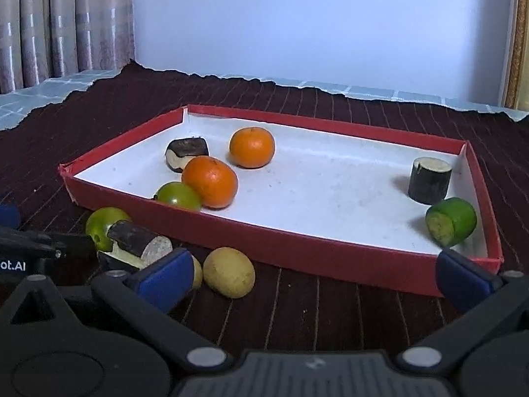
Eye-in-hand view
The side of the image the green fruit at 451,219 must move toward to reach the red-rimmed tray at 331,208 is the left.
The dark sugarcane segment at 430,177, when compared with the red-rimmed tray at 331,208 in the photo, sits on the right.
